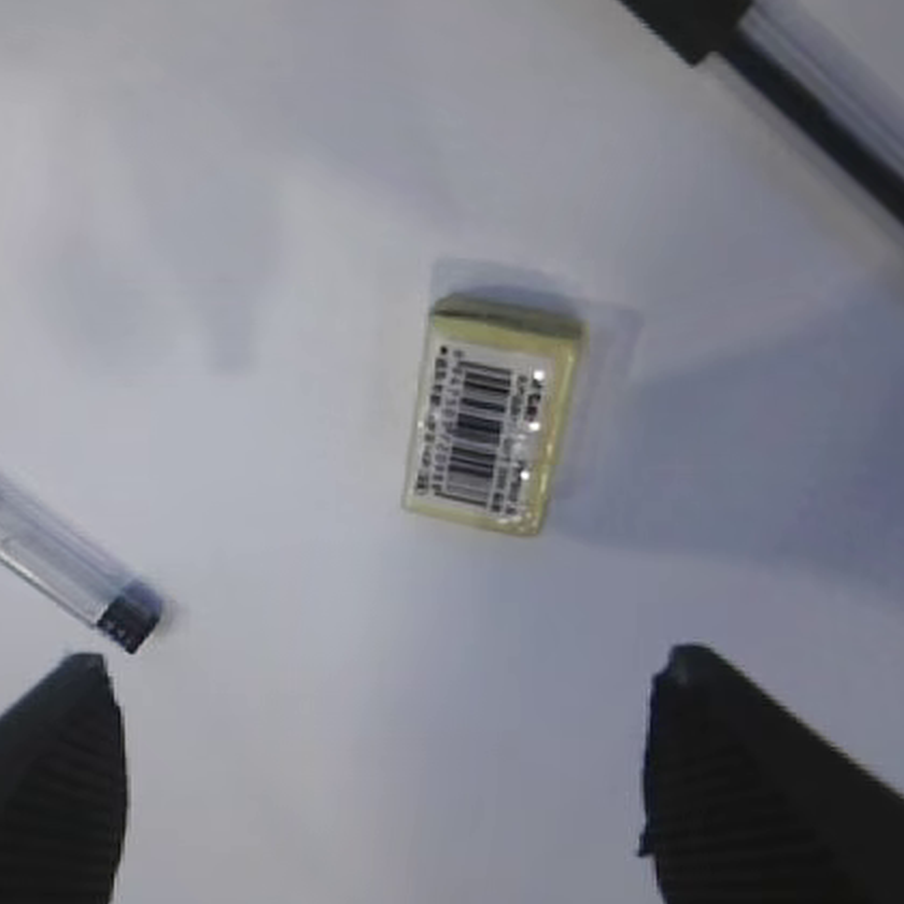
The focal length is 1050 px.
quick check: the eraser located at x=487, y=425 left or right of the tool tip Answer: Right
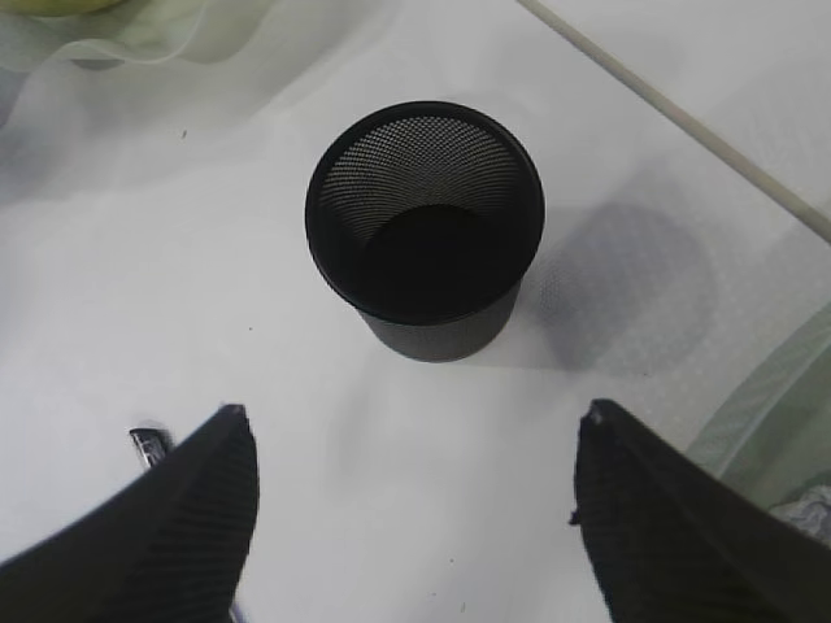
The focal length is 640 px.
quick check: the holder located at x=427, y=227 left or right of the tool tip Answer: Right
